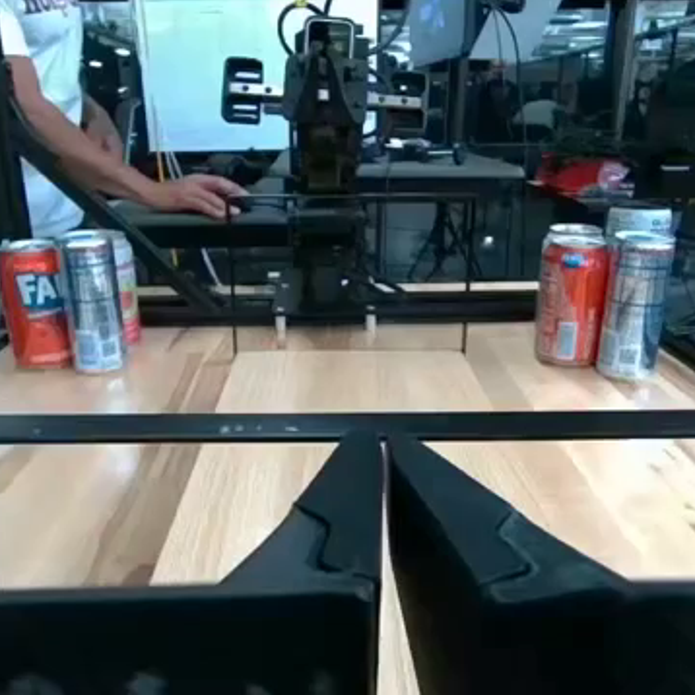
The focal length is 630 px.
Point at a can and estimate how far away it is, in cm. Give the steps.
Location: (28, 264)
Edge pixels: (24, 242), (42, 367)
Apparent size = √((42 − 24)² + (367 − 242)²) = 126 px
Actual size ≈ 12.4 cm
Depth = focal length × actual size ÷ apparent size = 630 × 12.4 ÷ 126 = 62.0 cm
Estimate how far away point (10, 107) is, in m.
0.676
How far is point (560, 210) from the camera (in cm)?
263.7
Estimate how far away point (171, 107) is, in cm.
323.1
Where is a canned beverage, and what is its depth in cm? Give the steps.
Location: (571, 261)
Edge pixels: (540, 292), (602, 297)
Apparent size = √((602 − 540)² + (297 − 292)²) = 62 px
Actual size ≈ 5.7 cm
Depth = focal length × actual size ÷ apparent size = 630 × 5.7 ÷ 62 = 57.9 cm
